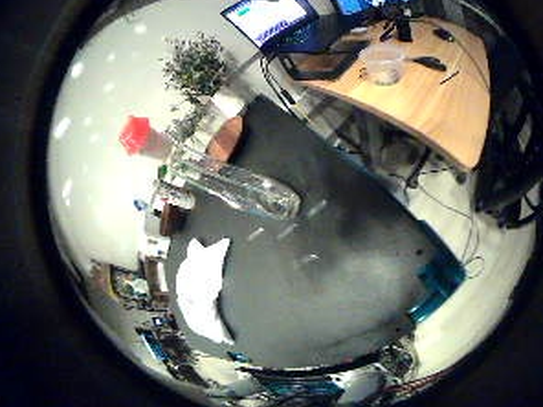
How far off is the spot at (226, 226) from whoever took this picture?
15.6 inches
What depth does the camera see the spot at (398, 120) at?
6.4 inches
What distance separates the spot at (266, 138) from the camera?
15.0 inches
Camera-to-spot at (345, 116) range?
31.8 inches
